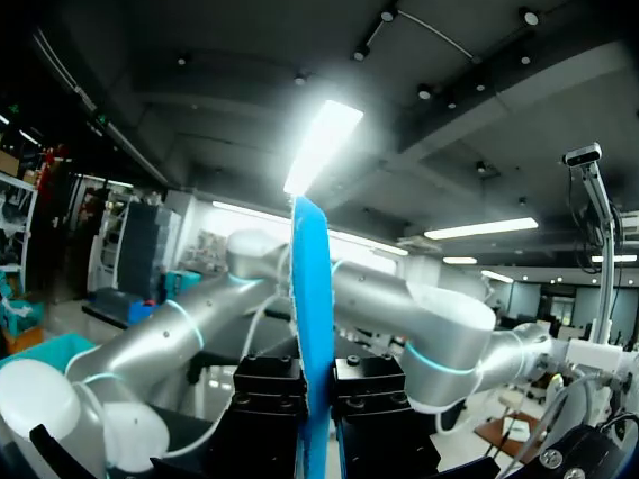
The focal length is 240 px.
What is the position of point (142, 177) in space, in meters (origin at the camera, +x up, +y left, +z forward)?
(1.806, 4.883, 5.067)

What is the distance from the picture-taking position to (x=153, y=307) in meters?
1.221

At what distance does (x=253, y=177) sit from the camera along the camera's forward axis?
6061 mm

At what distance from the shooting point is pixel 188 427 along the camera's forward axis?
1.480 feet

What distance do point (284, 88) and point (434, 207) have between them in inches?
162.36

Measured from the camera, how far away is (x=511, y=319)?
11.121 feet

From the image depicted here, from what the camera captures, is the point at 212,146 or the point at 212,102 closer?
the point at 212,102

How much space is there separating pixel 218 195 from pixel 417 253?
6.228 metres

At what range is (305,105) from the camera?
2743 mm

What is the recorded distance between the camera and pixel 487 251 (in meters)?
5.461

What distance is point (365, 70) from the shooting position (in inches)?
78.29

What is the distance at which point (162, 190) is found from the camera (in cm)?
572.2

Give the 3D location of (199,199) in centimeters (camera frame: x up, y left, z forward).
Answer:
(123.9, 359.1, 644.5)

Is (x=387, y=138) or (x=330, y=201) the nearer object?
(x=387, y=138)

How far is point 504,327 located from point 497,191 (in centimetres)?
265.1

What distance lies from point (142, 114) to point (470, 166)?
17.781ft

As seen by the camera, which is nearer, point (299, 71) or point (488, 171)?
point (299, 71)
